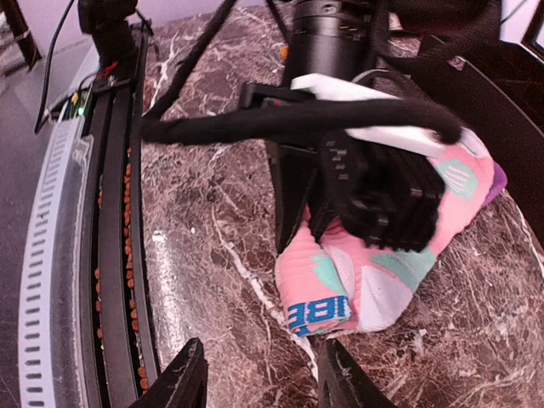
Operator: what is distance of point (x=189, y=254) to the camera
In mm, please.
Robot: 209
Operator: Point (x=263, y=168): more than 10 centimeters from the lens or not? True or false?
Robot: True.
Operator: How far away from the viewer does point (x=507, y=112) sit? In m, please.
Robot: 0.205
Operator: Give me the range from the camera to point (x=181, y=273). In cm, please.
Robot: 20.0
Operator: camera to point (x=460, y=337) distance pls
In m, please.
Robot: 0.161
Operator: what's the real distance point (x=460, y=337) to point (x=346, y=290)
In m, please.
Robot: 0.098
